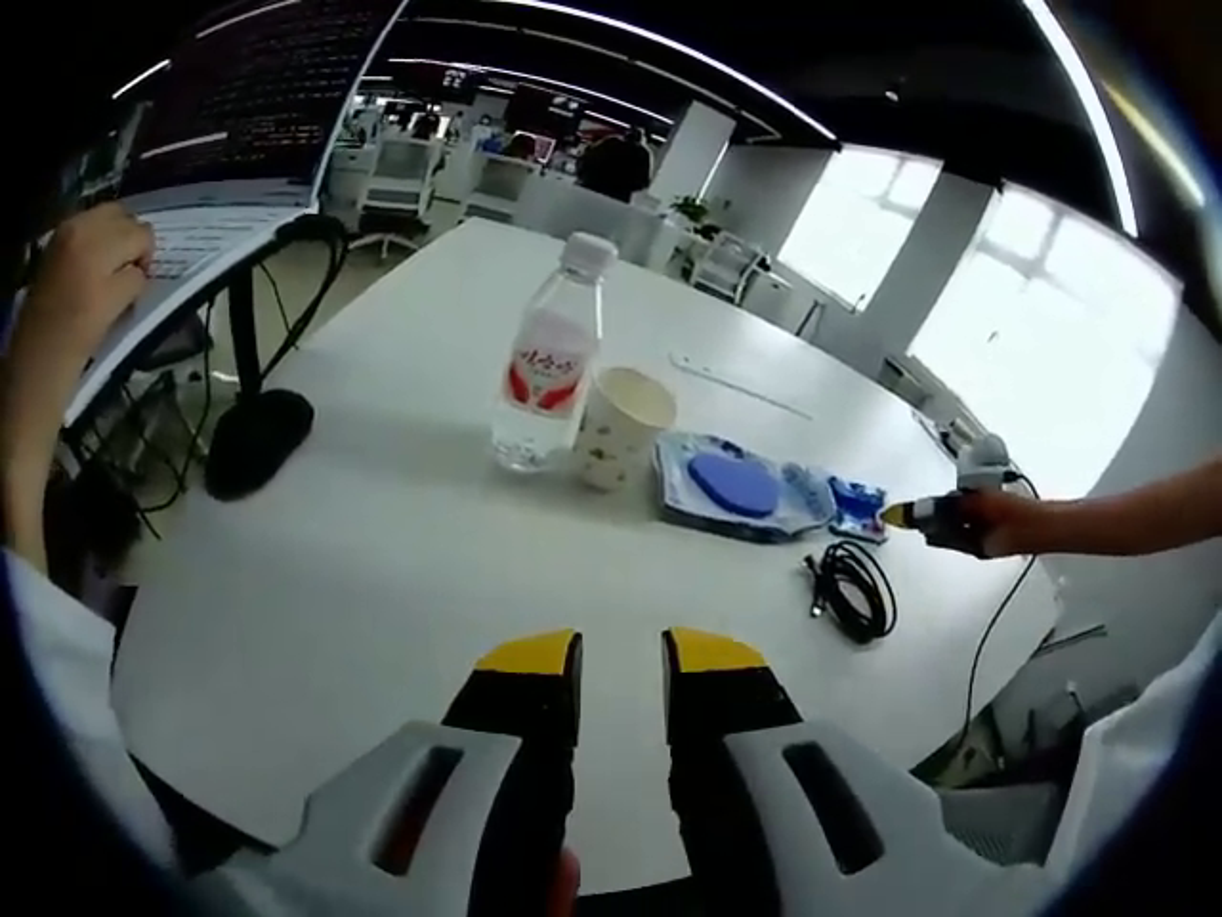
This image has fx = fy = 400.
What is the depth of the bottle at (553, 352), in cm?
25.1
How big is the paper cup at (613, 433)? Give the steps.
Real size ~ 9.6 cm
Edges: (585, 482), (648, 377)
Size in the image = sqrt((648 - 585)**2 + (482 - 377)**2) = 122 px
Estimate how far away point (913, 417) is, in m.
1.27
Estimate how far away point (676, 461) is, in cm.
37.4
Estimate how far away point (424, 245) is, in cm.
238.5
